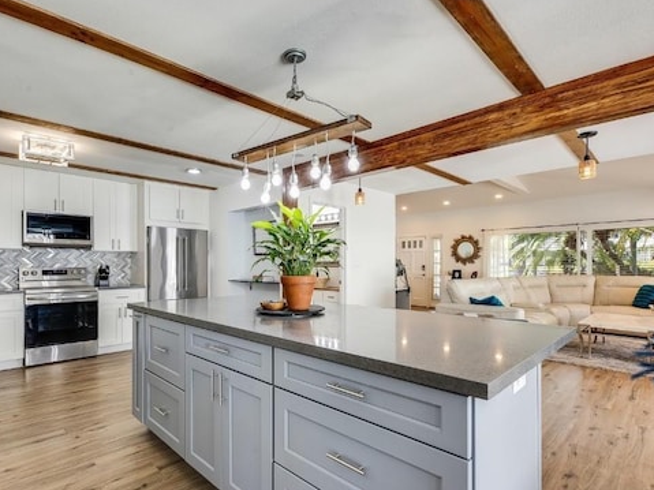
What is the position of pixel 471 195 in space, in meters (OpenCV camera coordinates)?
(2.84, -0.96, 8.08)

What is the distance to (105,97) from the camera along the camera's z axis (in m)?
2.64

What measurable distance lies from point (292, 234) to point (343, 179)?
226cm

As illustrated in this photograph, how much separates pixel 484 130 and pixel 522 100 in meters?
0.31

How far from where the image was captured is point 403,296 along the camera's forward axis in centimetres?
724

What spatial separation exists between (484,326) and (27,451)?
9.02ft

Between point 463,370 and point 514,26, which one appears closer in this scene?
point 463,370

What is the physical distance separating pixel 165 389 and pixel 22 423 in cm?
139

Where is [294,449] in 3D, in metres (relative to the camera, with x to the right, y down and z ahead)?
(-0.13, 0.77, 1.46)

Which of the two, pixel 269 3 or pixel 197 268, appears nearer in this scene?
pixel 269 3

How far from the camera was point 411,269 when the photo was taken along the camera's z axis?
1019 cm

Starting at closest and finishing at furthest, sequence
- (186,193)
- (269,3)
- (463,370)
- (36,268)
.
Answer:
(463,370), (269,3), (36,268), (186,193)

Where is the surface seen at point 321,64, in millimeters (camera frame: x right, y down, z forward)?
(-38, -1021, 2288)

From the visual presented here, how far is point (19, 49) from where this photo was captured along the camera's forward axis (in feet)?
6.65

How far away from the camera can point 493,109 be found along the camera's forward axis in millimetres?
2974

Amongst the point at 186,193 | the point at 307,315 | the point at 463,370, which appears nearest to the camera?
the point at 463,370

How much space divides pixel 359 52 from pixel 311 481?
2.05 m

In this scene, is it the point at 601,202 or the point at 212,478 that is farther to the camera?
the point at 601,202

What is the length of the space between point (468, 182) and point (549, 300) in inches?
123

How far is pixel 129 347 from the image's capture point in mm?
4941

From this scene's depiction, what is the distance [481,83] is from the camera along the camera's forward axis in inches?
103

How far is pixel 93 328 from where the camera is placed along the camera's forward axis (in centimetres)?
446

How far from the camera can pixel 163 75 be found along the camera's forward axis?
93.2 inches
